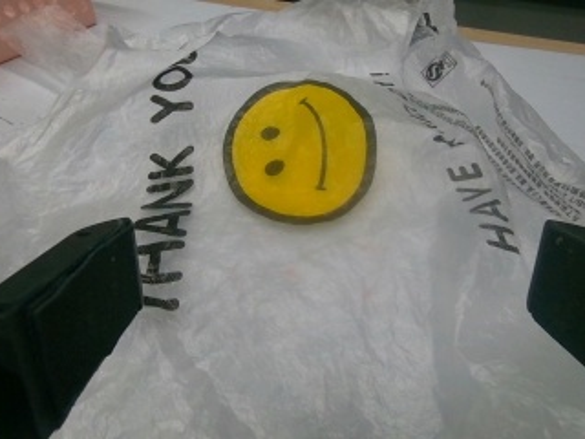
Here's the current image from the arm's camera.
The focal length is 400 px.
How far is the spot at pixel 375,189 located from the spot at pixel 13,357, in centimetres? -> 18.5 centimetres
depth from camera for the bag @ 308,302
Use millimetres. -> 170 millimetres
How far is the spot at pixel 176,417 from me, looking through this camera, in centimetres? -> 13.8 centimetres
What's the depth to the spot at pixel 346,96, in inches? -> 10.0 inches
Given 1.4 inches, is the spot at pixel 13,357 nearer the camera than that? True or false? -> false
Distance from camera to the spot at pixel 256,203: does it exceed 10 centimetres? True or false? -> true
